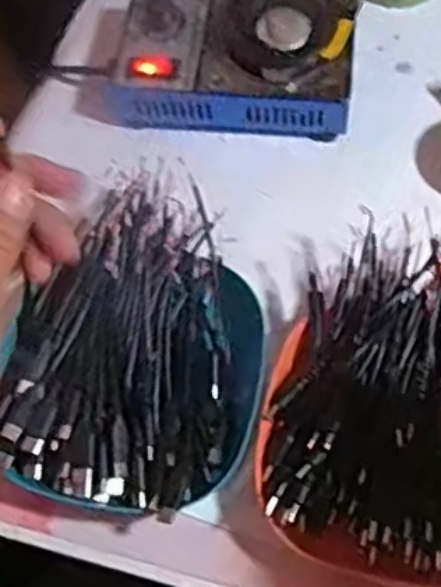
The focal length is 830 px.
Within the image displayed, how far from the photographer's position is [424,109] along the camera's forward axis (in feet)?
1.76

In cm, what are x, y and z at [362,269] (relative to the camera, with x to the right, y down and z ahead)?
(7.6, -1.3, 44.0)

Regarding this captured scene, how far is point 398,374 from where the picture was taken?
0.42m

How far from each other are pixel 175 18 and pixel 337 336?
239 millimetres

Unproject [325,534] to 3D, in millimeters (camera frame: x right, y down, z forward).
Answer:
(52, 119, 416)

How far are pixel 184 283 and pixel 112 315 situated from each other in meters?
0.04

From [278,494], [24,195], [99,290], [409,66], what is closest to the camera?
[24,195]

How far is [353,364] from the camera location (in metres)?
0.42

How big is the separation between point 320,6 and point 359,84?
5.9 centimetres

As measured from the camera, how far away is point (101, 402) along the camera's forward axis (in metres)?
0.43

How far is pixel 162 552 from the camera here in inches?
17.08

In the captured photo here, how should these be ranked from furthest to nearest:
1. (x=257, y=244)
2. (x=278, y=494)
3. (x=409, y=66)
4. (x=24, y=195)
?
(x=409, y=66)
(x=257, y=244)
(x=278, y=494)
(x=24, y=195)

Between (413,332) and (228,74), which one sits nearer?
(413,332)

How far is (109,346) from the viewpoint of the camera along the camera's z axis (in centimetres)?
44.0

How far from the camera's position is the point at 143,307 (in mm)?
450

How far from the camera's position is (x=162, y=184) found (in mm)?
469

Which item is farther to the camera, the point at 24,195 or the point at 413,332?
the point at 413,332

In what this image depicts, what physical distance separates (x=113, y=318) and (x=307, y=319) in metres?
0.10

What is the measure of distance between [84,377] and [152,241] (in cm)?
8.3

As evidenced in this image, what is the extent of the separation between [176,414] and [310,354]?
0.248 ft

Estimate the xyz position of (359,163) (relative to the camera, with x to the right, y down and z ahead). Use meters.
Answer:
(0.089, -0.083, 0.524)

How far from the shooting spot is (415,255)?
17.21 inches
